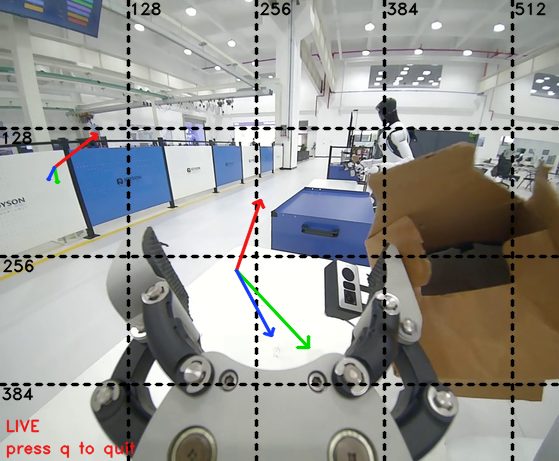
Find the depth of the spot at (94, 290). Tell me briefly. 1.61 meters or so.
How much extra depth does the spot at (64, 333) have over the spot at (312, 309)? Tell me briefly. It's 0.70 meters farther away.
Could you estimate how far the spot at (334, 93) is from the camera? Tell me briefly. Looks like 6.95 meters.
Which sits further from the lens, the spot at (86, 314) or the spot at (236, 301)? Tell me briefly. Farther: the spot at (86, 314)
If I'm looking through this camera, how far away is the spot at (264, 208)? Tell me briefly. That's 3.61 meters.
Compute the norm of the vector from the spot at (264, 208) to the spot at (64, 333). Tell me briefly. About 2.89 meters.
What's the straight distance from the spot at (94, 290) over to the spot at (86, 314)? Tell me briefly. approx 0.29 meters
